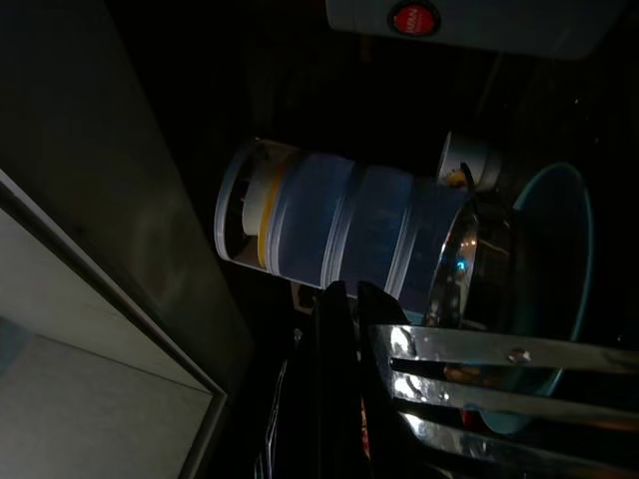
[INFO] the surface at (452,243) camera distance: 32.7 cm
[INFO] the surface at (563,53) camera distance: 36.1 cm
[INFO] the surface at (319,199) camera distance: 64.7 cm
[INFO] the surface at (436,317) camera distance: 35.3 cm
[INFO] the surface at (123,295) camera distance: 80.4 cm
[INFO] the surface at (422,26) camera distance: 37.0 cm
